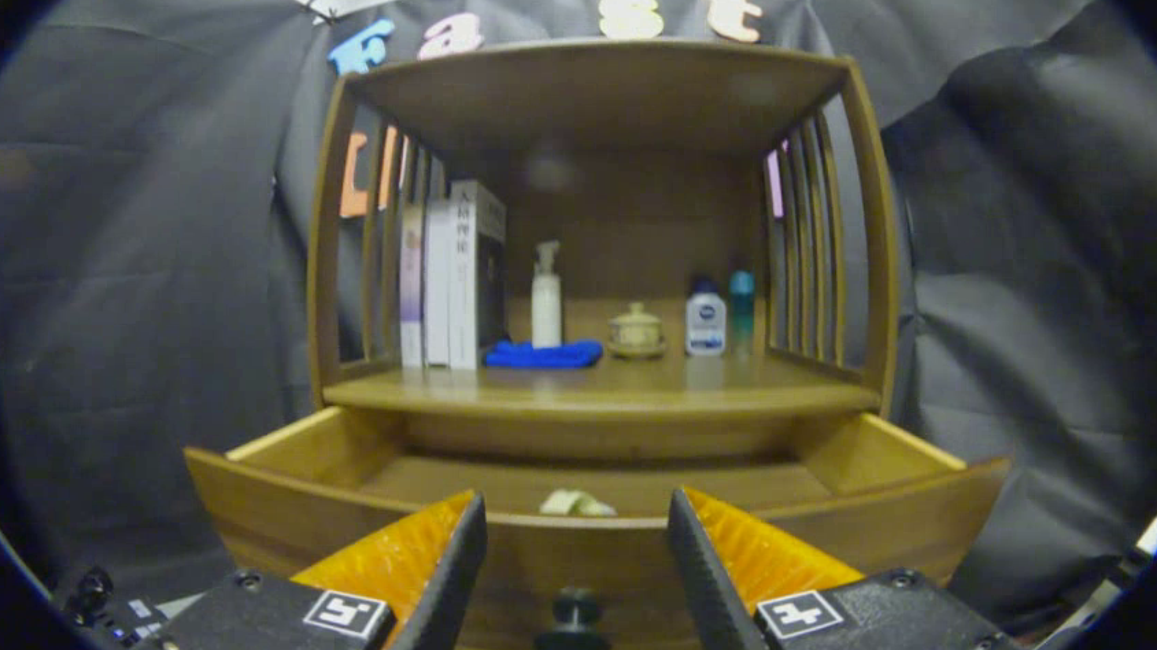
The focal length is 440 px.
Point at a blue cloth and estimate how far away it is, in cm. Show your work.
Location: (543, 358)
Endpoints: (485, 354), (602, 354)
Size in the image = 602 - 485 = 117 px
Real size: about 15.3 cm
Depth = focal length * real size / size in the image = 440 * 15.3 / 117 = 57.5 cm
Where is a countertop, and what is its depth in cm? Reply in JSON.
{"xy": [657, 386], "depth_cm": 43.9}
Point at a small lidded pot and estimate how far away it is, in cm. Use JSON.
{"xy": [636, 329], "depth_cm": 61.8}
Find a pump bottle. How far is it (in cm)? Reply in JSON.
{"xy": [547, 296], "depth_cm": 65.8}
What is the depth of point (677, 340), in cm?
68.9
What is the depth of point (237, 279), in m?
0.86
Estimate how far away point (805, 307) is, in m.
0.52
